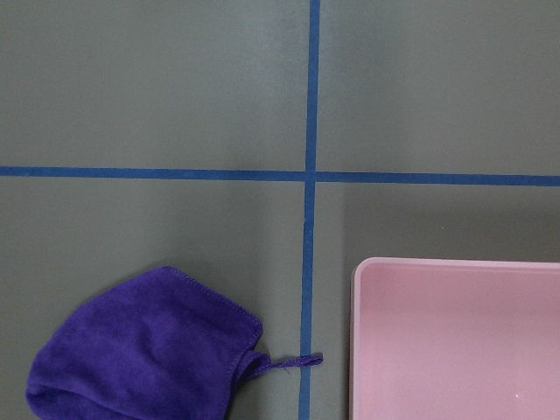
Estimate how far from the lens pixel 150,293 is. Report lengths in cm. around 38.8 cm
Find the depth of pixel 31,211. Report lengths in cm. around 41.0 cm
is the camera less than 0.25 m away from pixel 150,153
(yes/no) no
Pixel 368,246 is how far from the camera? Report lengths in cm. around 38.6 cm
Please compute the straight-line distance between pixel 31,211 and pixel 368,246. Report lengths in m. around 0.339 m
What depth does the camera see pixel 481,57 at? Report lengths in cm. around 39.6 cm
